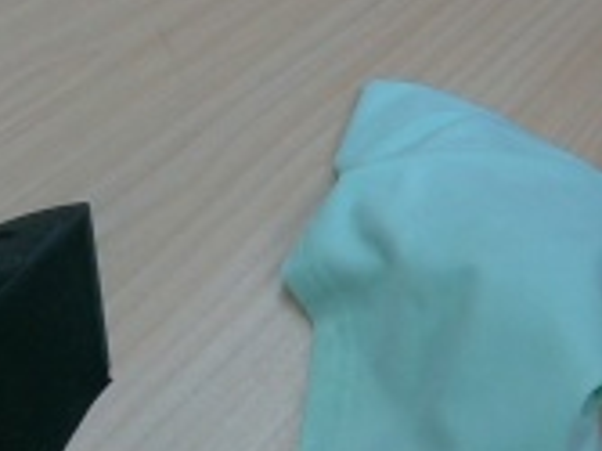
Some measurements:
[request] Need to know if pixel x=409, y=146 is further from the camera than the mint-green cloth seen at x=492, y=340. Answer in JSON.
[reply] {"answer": true}
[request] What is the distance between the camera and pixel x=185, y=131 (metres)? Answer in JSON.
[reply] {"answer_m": 0.284}
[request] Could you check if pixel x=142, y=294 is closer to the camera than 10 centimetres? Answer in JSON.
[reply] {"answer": false}
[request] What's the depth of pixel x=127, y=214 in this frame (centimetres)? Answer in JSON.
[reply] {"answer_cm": 26.4}
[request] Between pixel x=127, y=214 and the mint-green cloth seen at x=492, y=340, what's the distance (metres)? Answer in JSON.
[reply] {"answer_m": 0.137}
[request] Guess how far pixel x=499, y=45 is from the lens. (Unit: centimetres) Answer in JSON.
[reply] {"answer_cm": 31.6}
